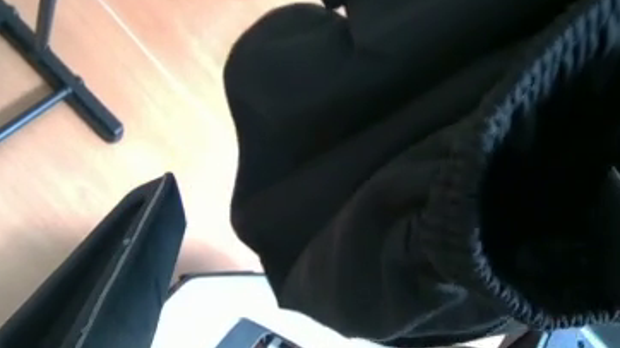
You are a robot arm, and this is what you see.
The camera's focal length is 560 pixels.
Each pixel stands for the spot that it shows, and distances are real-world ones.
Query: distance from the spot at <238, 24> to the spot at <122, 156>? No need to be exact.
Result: 417 mm
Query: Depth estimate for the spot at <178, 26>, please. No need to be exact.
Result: 1216 mm
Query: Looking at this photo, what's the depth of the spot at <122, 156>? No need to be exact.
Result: 1069 mm
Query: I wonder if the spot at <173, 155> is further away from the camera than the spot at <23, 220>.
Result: yes
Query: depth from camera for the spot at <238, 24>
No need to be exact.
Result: 1286 mm
